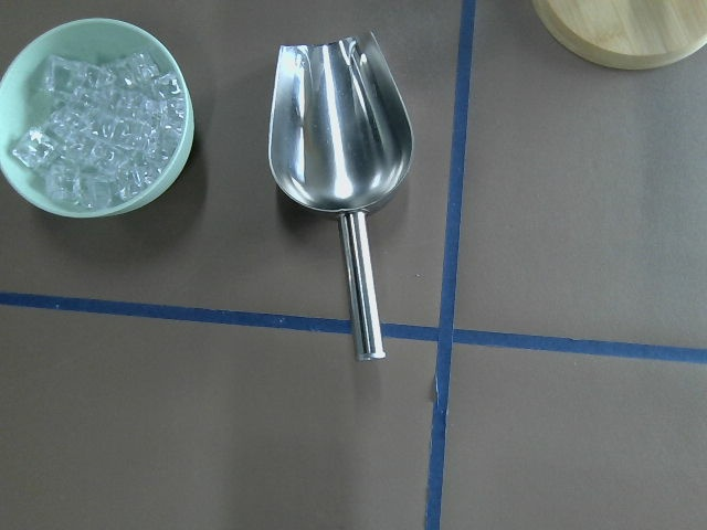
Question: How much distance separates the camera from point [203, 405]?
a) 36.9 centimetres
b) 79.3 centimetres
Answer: a

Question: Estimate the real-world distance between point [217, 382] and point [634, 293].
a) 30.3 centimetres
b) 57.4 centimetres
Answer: a

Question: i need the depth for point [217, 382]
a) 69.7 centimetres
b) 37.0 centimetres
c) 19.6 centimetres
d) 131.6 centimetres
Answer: b

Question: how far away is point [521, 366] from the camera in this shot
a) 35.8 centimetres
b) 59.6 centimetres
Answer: a

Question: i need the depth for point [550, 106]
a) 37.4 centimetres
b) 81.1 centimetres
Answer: a

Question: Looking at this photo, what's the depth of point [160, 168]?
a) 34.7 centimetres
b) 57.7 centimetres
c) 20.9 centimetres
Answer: a

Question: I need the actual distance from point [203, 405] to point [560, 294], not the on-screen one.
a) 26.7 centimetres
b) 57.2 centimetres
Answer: a

